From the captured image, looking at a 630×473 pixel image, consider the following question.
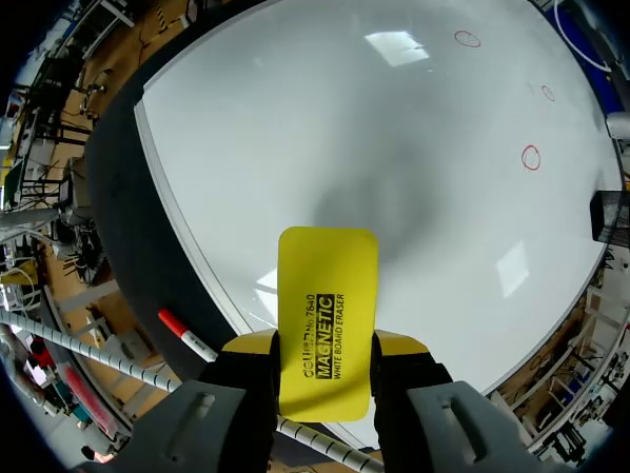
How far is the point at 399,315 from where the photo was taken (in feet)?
0.576

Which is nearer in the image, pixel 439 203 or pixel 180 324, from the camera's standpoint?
pixel 439 203

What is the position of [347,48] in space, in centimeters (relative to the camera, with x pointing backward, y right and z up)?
(-15.0, 2.7, 17.4)

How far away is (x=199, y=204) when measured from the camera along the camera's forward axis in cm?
17.8

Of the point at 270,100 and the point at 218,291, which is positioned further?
the point at 218,291

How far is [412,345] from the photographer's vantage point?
79mm

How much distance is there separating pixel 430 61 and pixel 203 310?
13.16 inches

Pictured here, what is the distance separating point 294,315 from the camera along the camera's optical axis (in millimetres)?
92

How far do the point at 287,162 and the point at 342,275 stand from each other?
110 millimetres

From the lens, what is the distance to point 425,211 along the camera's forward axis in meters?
0.164

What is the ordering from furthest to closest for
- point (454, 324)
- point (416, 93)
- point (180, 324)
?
point (180, 324)
point (454, 324)
point (416, 93)

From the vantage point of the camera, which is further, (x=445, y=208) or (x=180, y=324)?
(x=180, y=324)

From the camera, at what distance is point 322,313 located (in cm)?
9.2

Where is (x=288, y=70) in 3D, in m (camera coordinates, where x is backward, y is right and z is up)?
(-0.157, -0.026, 0.149)

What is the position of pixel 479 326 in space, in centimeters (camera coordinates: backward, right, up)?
(-17.1, 17.1, -9.4)

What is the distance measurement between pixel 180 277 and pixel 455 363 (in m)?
0.306

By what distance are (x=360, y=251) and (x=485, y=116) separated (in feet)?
0.648

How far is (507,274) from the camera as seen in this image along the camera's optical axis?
162 millimetres

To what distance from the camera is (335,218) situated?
0.170m

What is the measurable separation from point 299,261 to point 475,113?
211 mm

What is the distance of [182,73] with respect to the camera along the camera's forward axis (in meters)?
0.163

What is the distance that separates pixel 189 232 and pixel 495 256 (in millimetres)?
291

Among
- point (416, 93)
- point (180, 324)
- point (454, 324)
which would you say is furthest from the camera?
point (180, 324)
